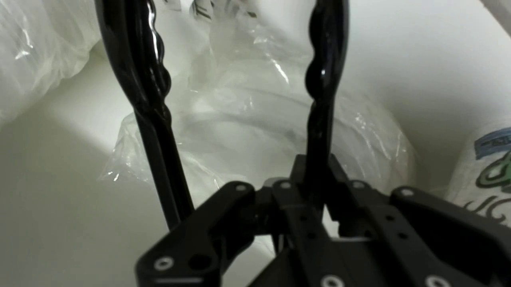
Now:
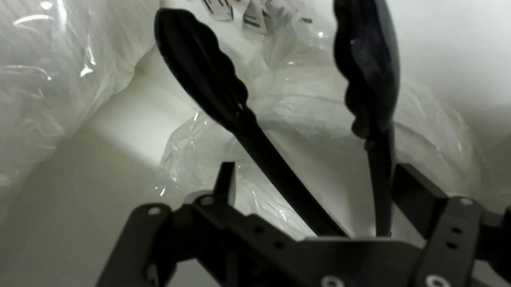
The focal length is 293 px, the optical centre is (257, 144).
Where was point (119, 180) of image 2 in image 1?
[72, 165]
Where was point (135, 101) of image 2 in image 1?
[92, 85]
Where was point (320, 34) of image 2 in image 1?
[264, 28]
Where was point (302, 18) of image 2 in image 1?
[247, 12]
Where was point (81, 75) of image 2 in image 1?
[17, 56]
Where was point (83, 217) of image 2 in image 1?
[31, 202]
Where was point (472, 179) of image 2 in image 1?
[400, 173]
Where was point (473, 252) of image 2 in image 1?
on the gripper
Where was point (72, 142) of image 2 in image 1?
[21, 125]
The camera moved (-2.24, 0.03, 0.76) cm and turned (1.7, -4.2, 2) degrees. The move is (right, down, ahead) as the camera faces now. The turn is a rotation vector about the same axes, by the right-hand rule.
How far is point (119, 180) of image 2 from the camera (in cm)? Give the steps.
In image 1: (72, 165)
Lens distortion: small
Corrected for the turn = (72, 165) rotated by (-1.7, 4.2, -2) degrees = (101, 179)
Disparity in x = 101 - 119 = -18 px
Pixels from centre = 101 - 257 = -156 px
Depth = (focal length · move right - pixels from centre · move ahead) / disparity = (293 · (-2.24) - (-156) · 0.76) / (-18) = (-656.32 - (-118.56)) / (-18) = -537.76 / (-18) = 29.9 cm
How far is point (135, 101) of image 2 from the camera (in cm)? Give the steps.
In image 1: (92, 85)
Lens distortion: small
Corrected for the turn = (92, 85) rotated by (-1.7, 4.2, -2) degrees = (118, 101)
Disparity in x = 118 - 135 = -17 px
Pixels from centre = 118 - 257 = -139 px
Depth = (focal length · move right - pixels from centre · move ahead) / disparity = (293 · (-2.24) - (-139) · 0.76) / (-17) = (-656.32 - (-105.64)) / (-17) = -550.68 / (-17) = 32.4 cm
